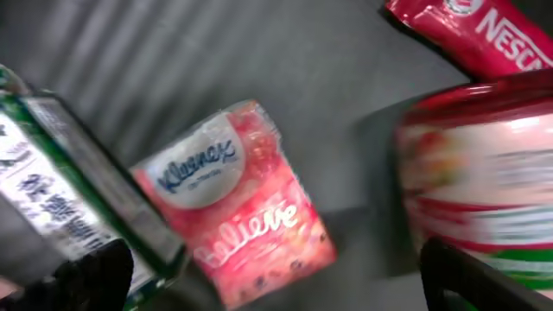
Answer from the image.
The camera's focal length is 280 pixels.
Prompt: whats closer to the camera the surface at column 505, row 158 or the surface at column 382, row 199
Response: the surface at column 505, row 158

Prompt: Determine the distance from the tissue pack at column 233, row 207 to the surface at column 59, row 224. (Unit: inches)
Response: ~2.6in

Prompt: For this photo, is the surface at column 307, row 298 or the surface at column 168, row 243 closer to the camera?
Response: the surface at column 168, row 243

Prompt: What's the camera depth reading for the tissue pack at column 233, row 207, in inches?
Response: ~4.1in

